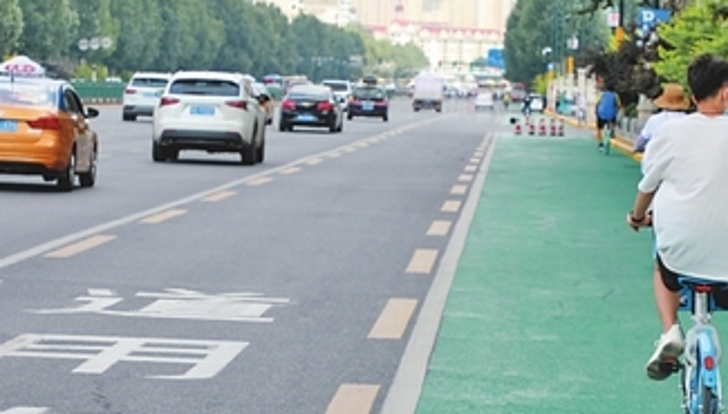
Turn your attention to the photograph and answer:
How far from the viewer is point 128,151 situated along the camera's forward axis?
40.9 metres

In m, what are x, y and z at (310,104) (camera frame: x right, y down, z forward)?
(-1.42, -2.73, 58.95)

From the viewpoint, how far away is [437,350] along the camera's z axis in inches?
458

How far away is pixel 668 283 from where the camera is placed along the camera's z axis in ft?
27.8

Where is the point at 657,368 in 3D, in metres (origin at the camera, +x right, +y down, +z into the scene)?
(1.12, 0.61, 8.42)

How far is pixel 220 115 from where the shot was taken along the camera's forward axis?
118ft

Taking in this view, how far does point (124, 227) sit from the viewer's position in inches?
810

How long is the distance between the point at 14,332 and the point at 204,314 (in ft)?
4.89

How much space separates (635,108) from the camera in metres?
61.0

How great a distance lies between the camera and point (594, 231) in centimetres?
2196

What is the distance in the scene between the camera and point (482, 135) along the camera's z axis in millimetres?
64132

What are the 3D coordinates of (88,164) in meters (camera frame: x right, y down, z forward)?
(-3.39, -0.52, 27.47)

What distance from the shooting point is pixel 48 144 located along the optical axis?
26.0 metres
